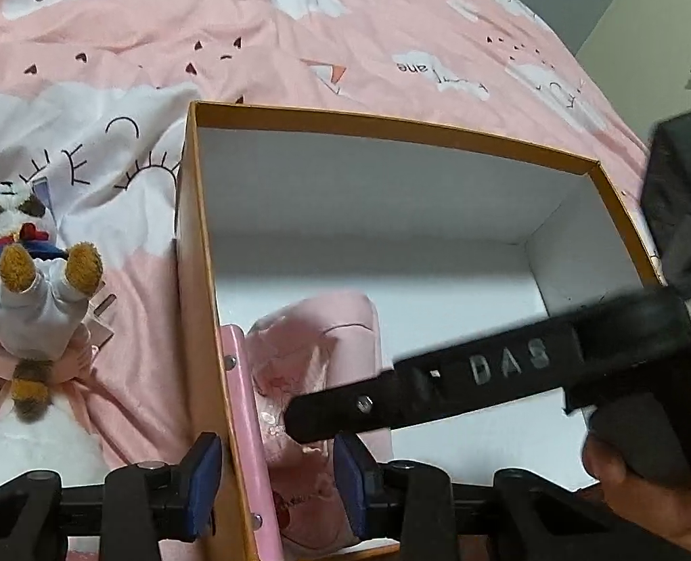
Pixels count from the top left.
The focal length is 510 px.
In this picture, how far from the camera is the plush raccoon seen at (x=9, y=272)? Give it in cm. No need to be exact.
16
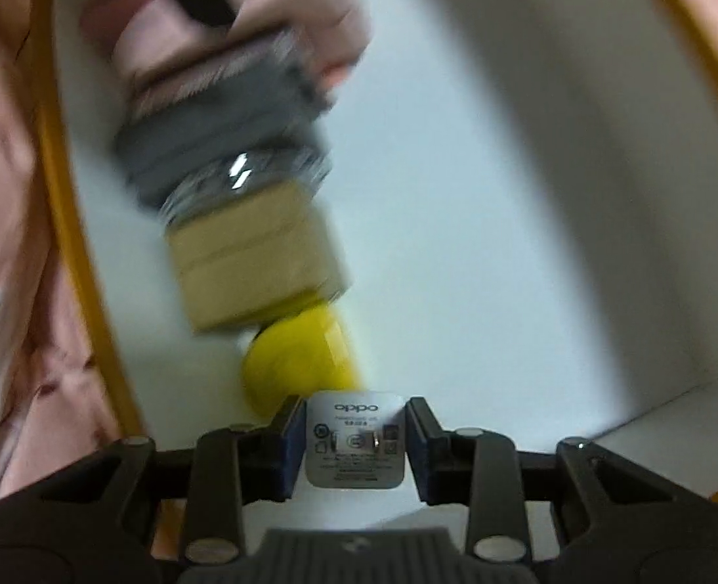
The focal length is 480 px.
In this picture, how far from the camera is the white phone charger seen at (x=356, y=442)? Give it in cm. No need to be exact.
13
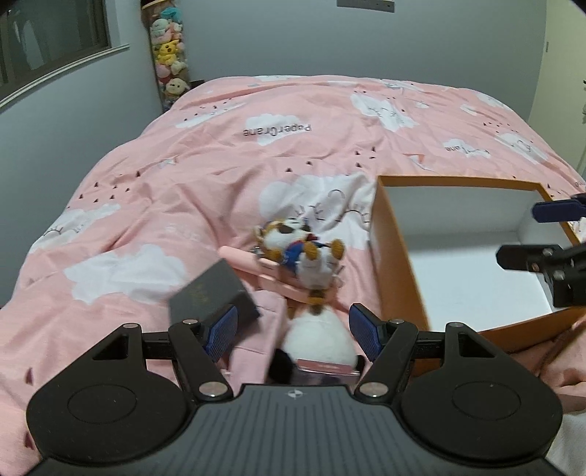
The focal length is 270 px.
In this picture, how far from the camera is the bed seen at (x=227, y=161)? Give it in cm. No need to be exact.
49
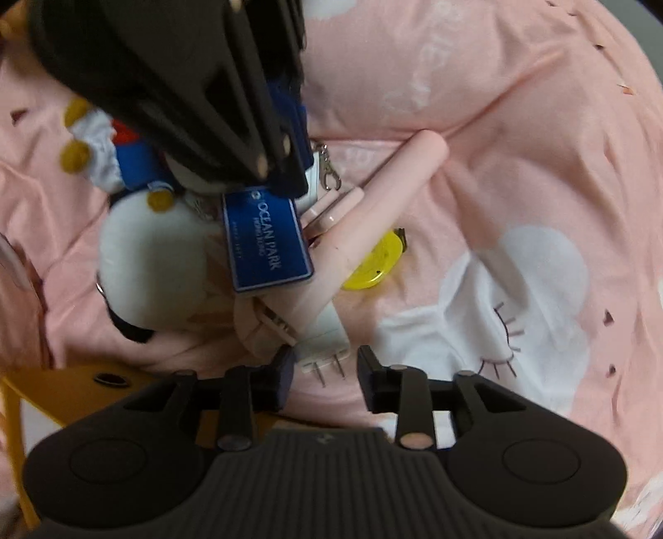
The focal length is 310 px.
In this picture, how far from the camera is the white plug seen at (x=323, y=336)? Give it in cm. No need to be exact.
16
